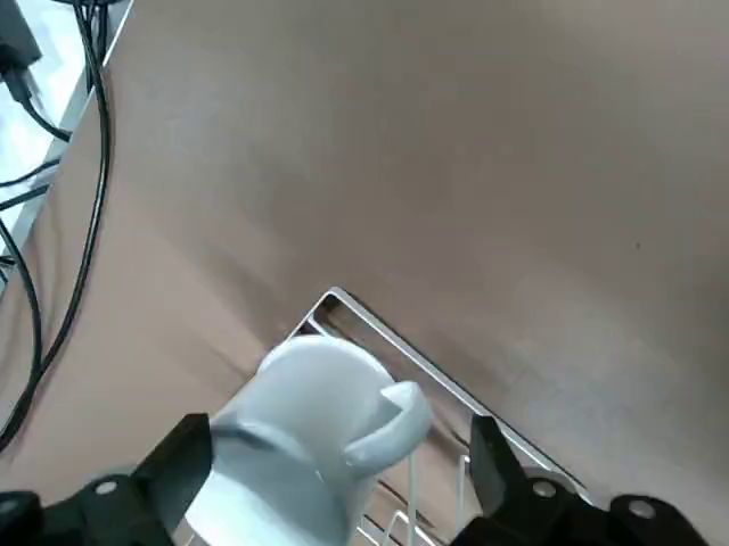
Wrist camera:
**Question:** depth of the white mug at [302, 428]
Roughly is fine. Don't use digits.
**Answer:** Fifteen centimetres.

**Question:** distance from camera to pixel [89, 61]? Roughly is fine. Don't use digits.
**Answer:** Thirty centimetres.

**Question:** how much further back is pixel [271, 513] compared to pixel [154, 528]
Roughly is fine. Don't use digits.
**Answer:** Six centimetres.

